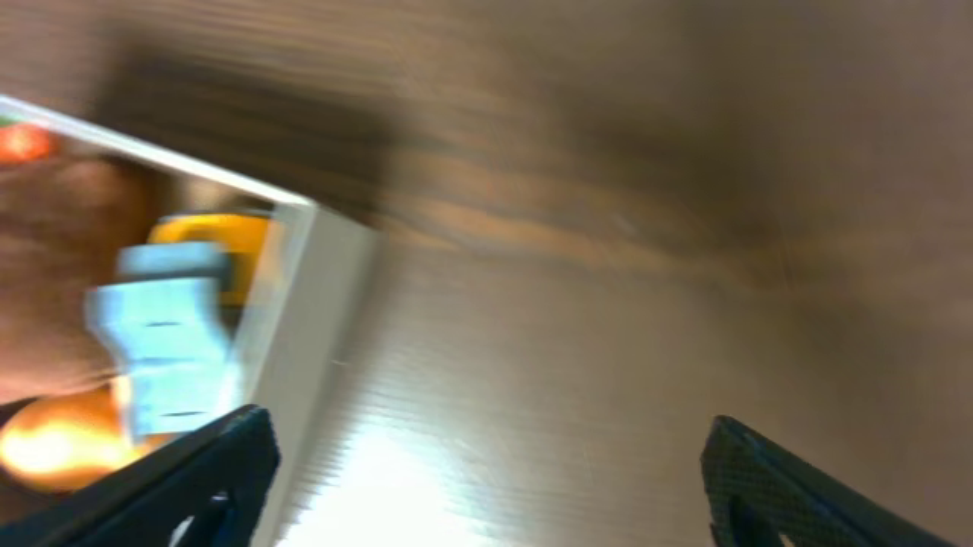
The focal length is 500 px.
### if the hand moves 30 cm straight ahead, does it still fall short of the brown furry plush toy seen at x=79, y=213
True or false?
false

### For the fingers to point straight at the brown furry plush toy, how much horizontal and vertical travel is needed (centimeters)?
left 17.2 cm; up 0.7 cm

